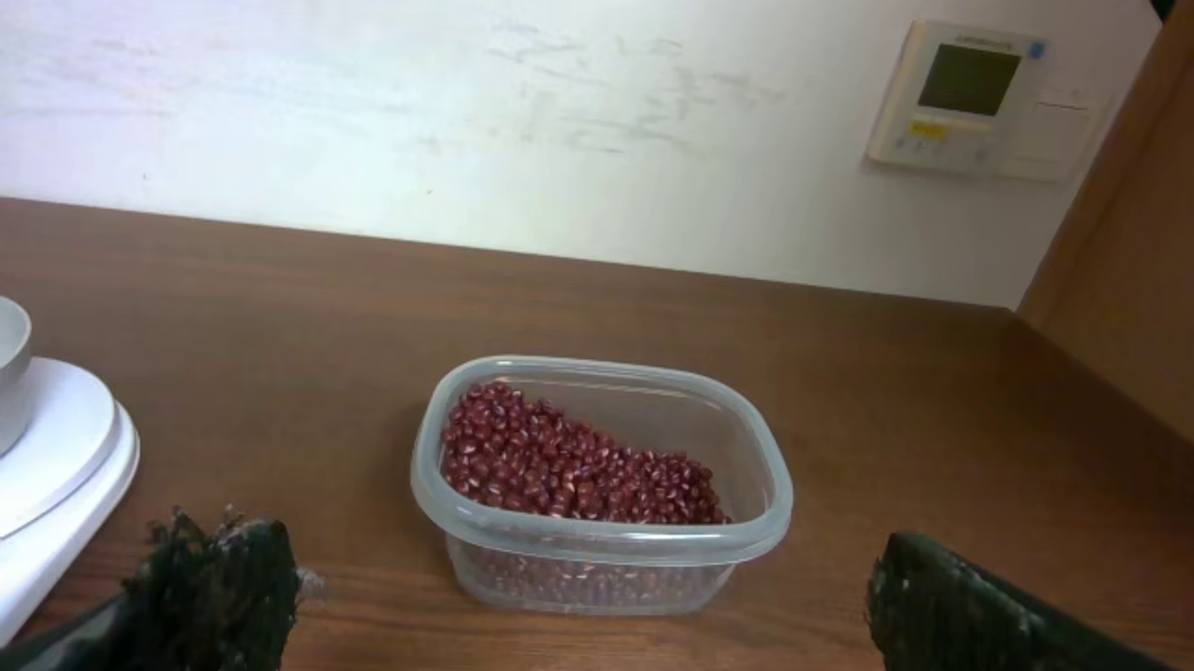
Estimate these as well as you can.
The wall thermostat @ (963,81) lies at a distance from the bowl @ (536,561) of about 0.60 metres.
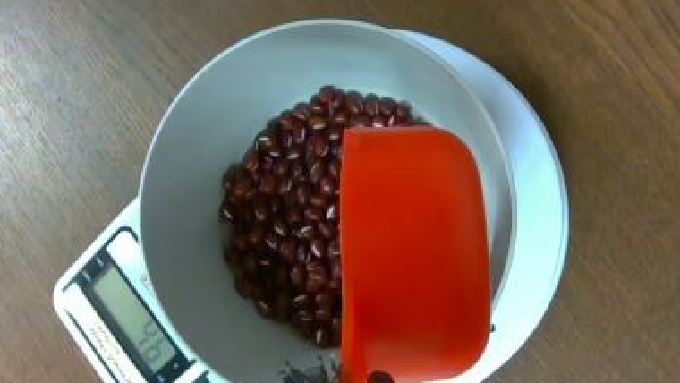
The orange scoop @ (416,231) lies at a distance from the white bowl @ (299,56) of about 0.11 metres.
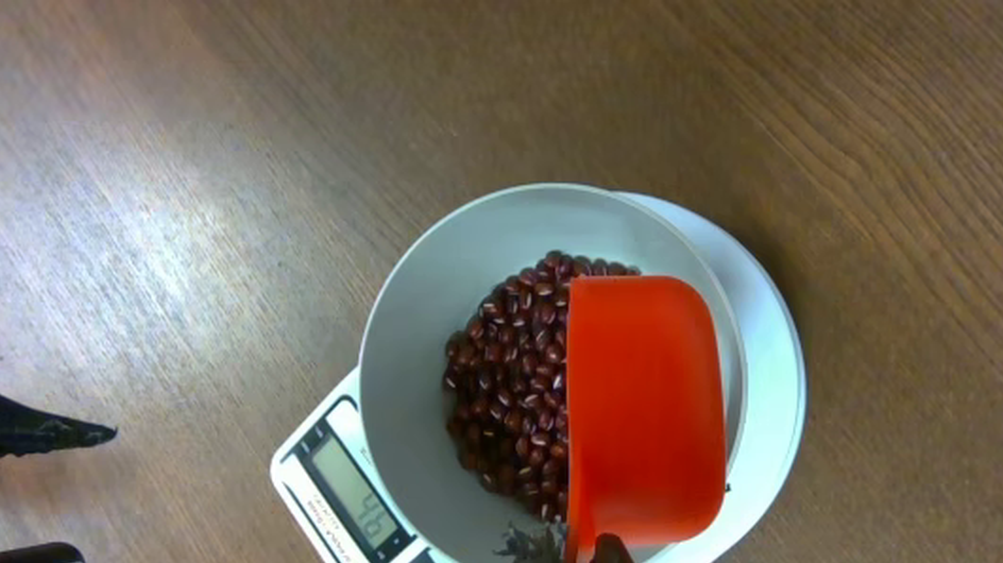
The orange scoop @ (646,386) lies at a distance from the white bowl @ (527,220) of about 0.11 metres.
